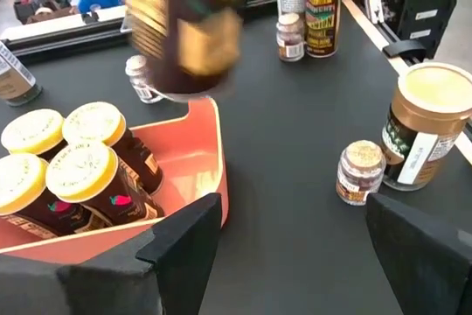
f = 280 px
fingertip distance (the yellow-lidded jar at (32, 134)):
9.6 inches
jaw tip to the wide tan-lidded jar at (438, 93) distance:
6.7 inches
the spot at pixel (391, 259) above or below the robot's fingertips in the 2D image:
below
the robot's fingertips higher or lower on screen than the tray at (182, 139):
lower
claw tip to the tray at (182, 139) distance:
10.2 inches
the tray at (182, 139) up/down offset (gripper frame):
down: 1.4 inches
